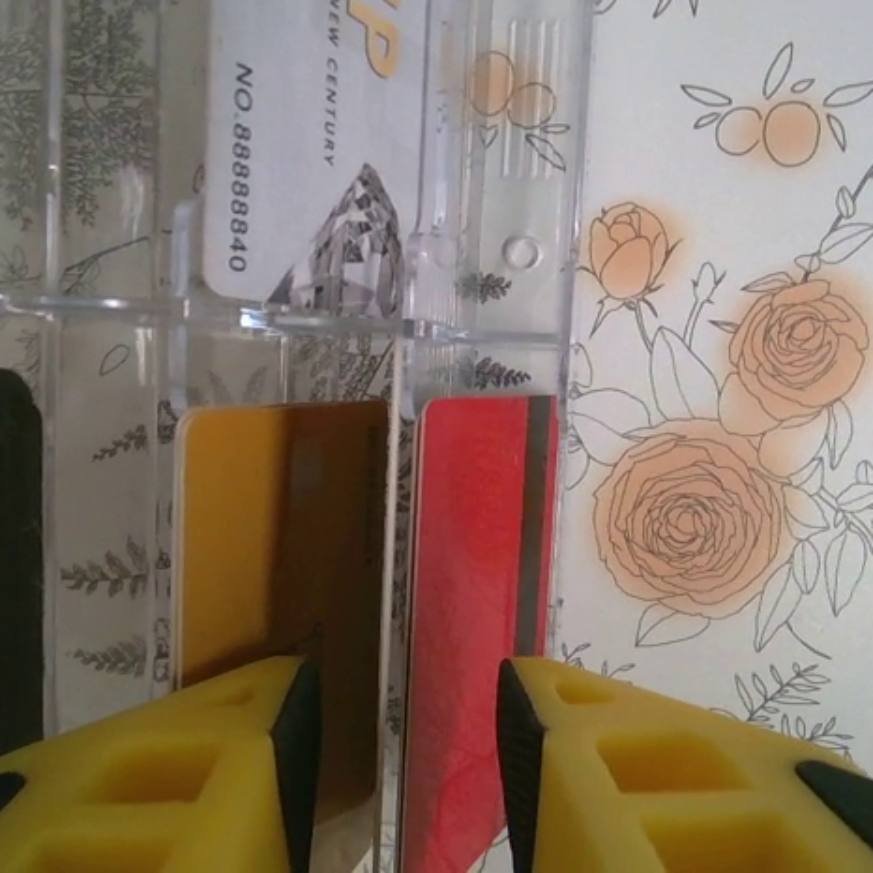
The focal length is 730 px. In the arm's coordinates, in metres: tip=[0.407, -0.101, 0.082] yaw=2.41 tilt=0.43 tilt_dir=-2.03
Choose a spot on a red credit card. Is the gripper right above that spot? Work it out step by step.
Red credit card: at (486, 450)
Spot straight below the gripper: (419, 655)
Gap right in the picture ≈ 0.011 m
Gap up in the picture ≈ 0.028 m
Picture right, in the arm's axes = (cos(yaw), sin(yaw)) = (cos(2.41), sin(2.41)) = (-0.744, 0.668)
Picture up, in the arm's axes = (-sin(yaw), cos(yaw)) = (-0.668, -0.744)
Move = gap right × picture right + gap up × picture up = 0.011 × (-0.744, 0.668) + 0.028 × (-0.668, -0.744) = (-0.027, -0.013) m
New position = tip + move = (0.407, -0.101) + (-0.027, -0.013) = (0.380, -0.114) m
Length of the move = √((-0.027)² + (-0.013)²) = 0.030 m
Lined up (within 0.02 m)? 0.030 ≥ 0.02, so no
